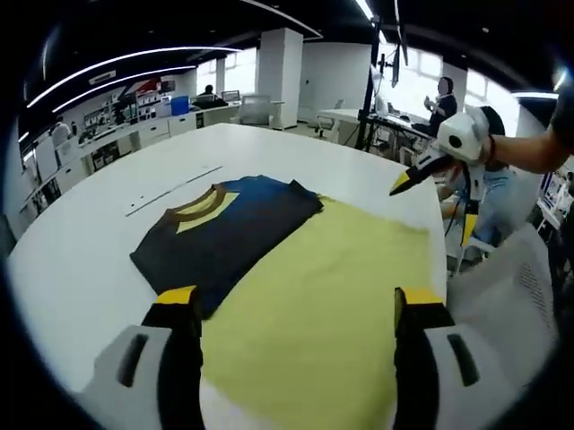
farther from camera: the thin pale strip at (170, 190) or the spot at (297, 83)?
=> the spot at (297, 83)
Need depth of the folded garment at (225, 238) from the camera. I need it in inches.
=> around 10.3 inches
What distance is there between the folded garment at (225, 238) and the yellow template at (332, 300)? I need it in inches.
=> around 6.7 inches
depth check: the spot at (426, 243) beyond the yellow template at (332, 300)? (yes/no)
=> yes
